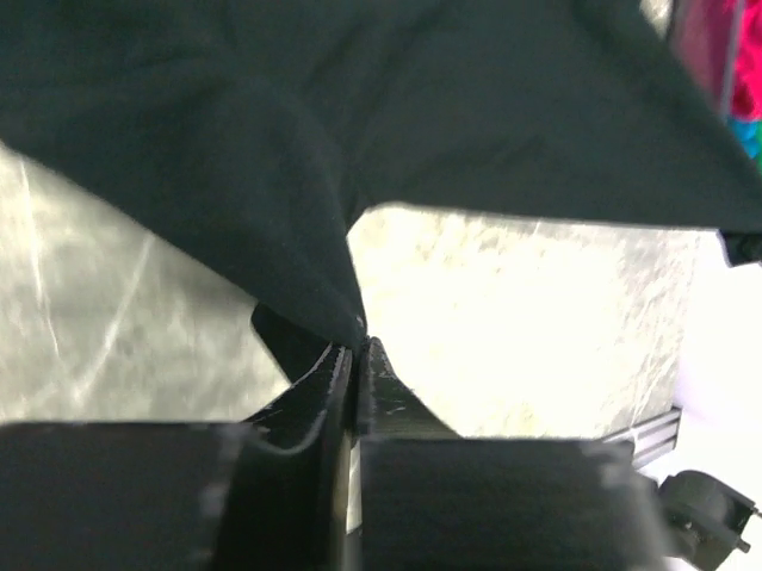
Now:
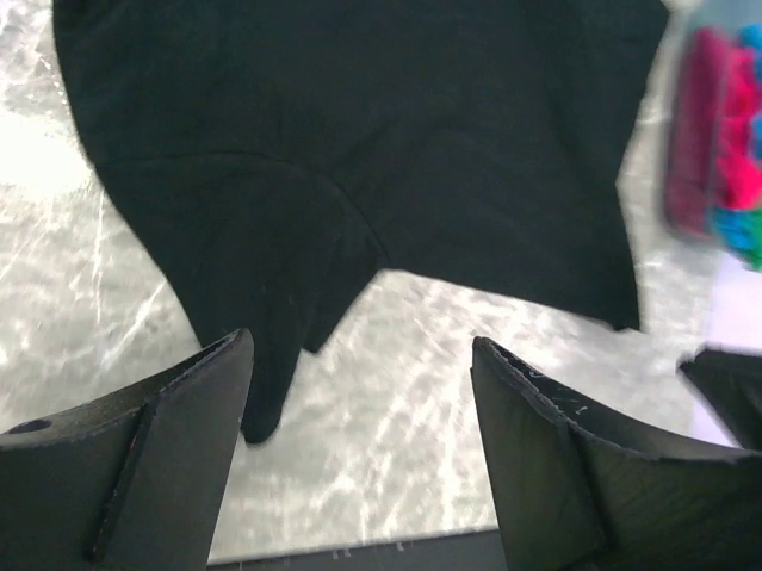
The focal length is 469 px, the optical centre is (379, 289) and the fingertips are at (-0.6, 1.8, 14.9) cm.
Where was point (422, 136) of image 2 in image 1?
[408, 45]
